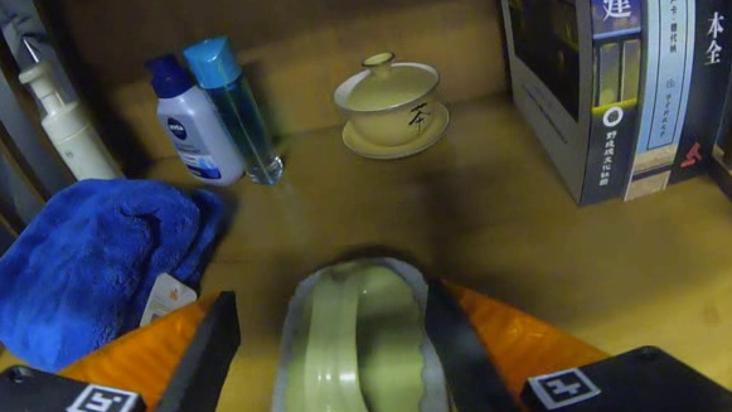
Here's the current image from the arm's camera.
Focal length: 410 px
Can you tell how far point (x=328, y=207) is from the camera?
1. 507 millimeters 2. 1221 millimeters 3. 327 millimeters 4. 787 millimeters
3

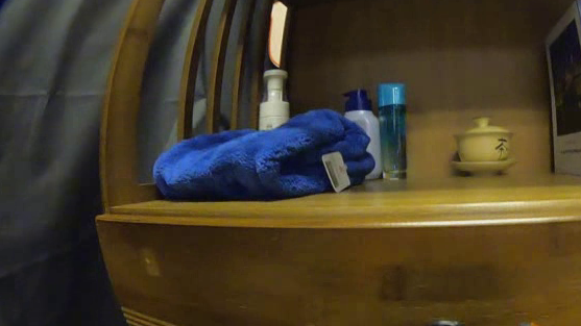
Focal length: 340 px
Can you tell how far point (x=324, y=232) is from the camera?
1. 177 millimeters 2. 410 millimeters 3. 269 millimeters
1

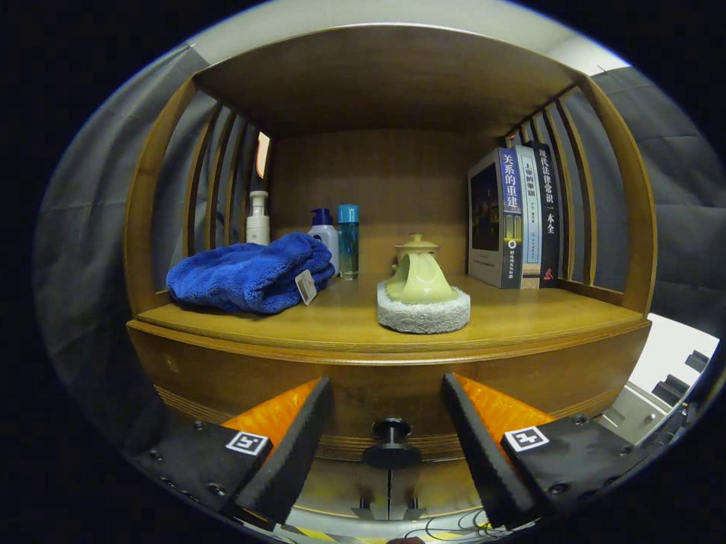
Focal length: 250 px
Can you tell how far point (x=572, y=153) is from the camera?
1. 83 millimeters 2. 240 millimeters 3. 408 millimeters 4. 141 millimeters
2

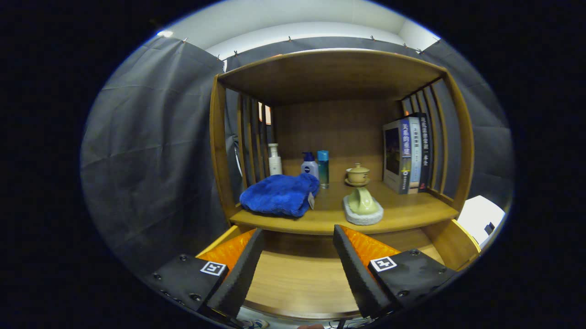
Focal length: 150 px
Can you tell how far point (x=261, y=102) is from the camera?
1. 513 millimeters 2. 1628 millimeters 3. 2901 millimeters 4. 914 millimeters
1

